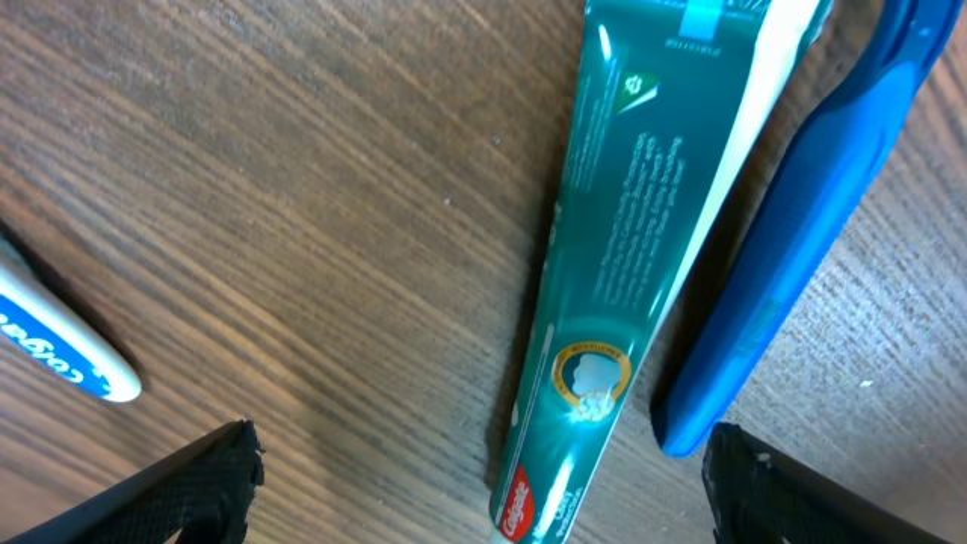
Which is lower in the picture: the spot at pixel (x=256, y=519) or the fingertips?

The spot at pixel (x=256, y=519) is lower in the picture.

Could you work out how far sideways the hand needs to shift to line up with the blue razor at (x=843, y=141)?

Looks like 52 millimeters right.

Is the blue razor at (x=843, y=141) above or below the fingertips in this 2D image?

The blue razor at (x=843, y=141) appears above the fingertips in the 2D image.

